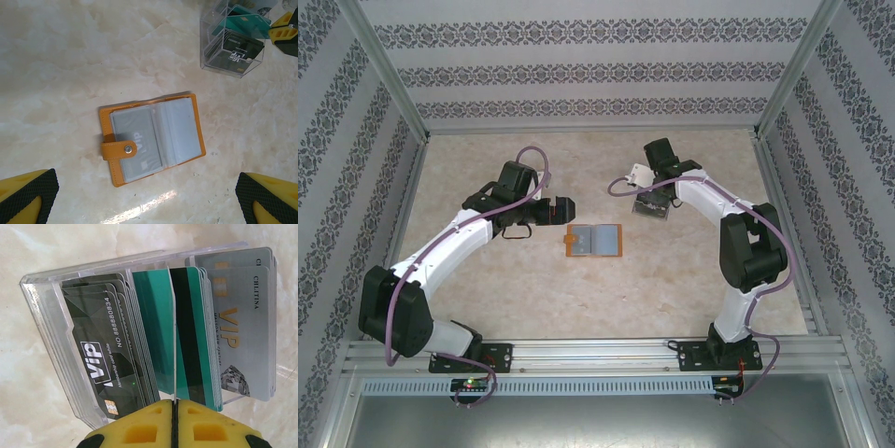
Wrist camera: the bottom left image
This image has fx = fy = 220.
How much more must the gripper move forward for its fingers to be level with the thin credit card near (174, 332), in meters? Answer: 0.037
